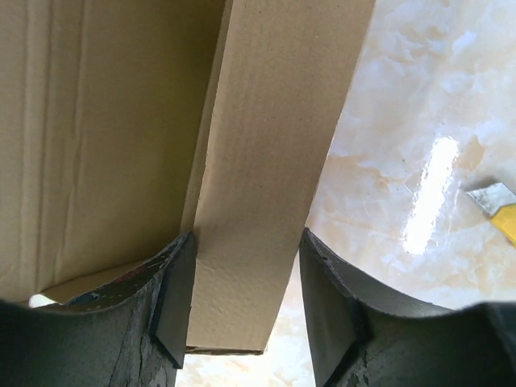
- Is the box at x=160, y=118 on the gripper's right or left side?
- left
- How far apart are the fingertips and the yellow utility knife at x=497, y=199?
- approx. 0.157 metres
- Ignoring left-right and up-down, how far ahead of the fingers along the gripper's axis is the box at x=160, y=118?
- approx. 0.062 metres
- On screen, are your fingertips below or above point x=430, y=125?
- below
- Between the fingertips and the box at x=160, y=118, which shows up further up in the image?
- the box at x=160, y=118
